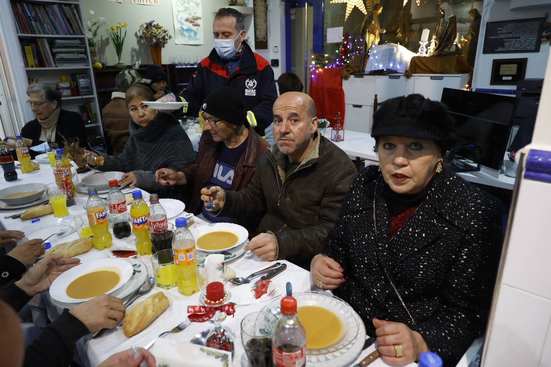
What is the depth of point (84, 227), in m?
1.792
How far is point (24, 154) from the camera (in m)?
2.895
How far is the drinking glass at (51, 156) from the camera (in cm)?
321.9
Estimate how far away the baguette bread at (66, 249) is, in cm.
160.4
